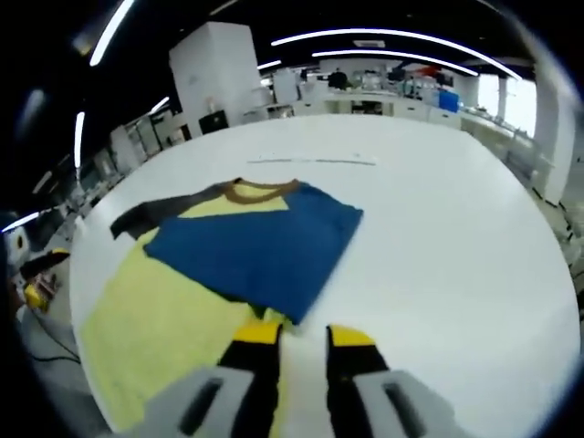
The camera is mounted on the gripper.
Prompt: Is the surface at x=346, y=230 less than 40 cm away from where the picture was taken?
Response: yes

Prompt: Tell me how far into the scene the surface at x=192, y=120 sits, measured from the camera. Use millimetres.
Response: Its depth is about 2230 mm.

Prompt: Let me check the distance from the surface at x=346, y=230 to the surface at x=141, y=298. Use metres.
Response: roughly 0.263 m

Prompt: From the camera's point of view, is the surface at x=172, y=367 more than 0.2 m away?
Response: no

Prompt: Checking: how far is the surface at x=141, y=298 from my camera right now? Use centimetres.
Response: That's 17.2 cm.

